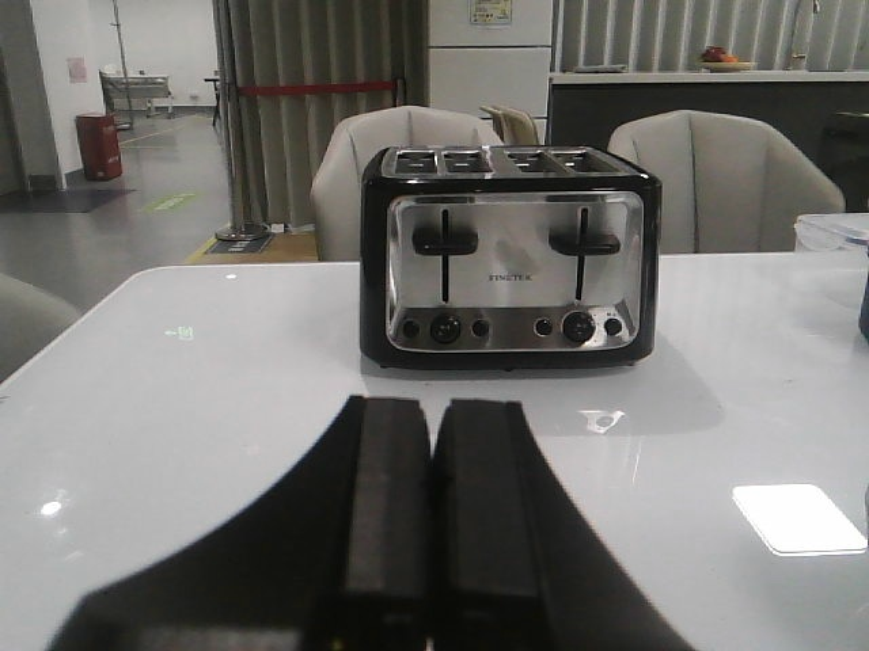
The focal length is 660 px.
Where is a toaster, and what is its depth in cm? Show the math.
Location: (505, 254)
Edge pixels: (360, 255), (657, 255)
Size in the image = 657 - 360 = 297 px
Actual size ≈ 25.4 cm
Distance from the camera = focal length * actual size / size in the image = 660 * 25.4 / 297 = 56.4 cm
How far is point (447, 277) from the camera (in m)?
0.567
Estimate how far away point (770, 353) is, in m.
0.645
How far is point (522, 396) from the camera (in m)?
0.561
